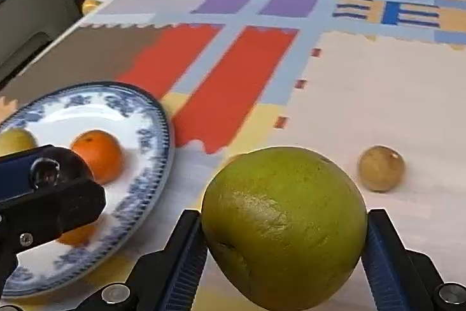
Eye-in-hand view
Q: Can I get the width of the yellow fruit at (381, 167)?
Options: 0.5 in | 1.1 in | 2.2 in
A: 1.1 in
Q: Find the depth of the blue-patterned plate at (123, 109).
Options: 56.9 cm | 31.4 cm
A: 31.4 cm
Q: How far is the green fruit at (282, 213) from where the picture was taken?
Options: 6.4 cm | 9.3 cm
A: 9.3 cm
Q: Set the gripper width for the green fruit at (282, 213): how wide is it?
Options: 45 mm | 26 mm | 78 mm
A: 45 mm
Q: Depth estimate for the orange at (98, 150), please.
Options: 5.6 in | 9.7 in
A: 9.7 in
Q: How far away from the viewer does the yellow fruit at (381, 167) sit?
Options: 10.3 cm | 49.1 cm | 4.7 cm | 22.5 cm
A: 22.5 cm
